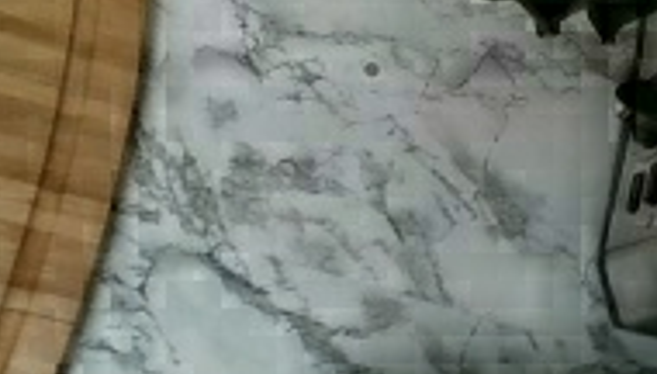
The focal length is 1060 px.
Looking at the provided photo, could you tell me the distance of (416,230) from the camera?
1.413ft

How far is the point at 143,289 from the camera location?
0.41 meters

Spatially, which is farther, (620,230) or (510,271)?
(510,271)

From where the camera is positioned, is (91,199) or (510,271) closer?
(91,199)

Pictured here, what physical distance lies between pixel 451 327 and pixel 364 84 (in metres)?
0.10

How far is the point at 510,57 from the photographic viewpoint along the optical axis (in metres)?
0.45

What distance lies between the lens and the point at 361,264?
1.389 feet

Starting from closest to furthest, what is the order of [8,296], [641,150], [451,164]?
1. [8,296]
2. [641,150]
3. [451,164]

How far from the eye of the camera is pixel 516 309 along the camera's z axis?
1.415 ft

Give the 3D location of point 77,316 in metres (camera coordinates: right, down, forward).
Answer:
(-0.092, 0.048, 0.399)

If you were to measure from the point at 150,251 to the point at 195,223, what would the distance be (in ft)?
0.07

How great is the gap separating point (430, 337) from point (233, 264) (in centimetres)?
8.3

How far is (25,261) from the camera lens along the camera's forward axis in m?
0.38

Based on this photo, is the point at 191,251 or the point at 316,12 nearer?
the point at 191,251

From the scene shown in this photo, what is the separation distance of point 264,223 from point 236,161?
0.088 feet

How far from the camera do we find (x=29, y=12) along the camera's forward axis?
40.0 centimetres

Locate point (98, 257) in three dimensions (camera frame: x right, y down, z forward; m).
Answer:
(-0.084, 0.026, 0.397)

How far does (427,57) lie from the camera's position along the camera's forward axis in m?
0.45

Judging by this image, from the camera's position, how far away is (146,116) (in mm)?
419

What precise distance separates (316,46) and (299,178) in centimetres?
5.6

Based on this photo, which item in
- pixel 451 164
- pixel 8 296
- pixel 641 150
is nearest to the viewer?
pixel 8 296

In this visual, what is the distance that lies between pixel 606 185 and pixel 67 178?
220 millimetres

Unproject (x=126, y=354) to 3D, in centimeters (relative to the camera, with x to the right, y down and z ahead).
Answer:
(-7.5, 6.2, 40.0)
